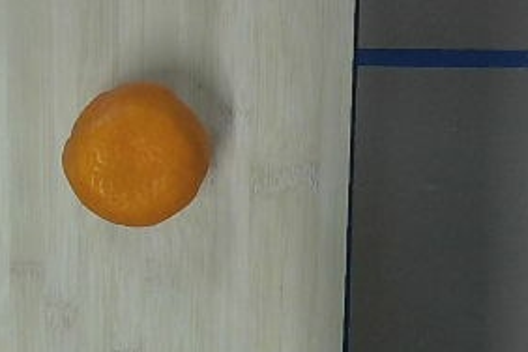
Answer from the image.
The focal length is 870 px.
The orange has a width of 0.072m.
